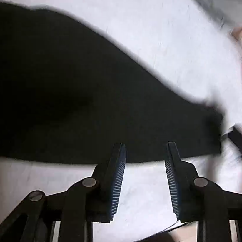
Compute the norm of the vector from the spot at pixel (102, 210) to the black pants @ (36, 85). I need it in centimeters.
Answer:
14.1cm.
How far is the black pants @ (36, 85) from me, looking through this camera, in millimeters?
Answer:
163mm.
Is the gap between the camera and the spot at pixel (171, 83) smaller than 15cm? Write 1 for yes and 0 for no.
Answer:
0
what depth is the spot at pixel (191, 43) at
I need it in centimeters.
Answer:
33.7cm.
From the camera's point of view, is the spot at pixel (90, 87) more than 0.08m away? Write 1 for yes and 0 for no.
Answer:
1
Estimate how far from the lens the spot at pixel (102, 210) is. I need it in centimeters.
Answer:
6.9cm.
